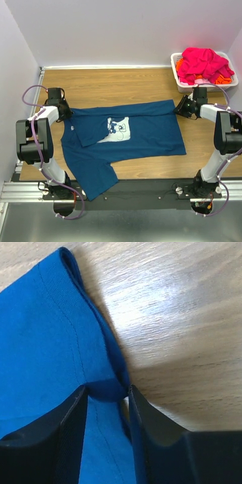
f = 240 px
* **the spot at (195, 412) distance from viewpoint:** 13.8 cm
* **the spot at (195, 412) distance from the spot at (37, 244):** 14.3 cm
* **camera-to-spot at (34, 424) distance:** 8.9 cm
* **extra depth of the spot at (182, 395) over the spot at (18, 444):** 7.7 cm
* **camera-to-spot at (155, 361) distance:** 14.0 cm
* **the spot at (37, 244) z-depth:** 15.2 cm
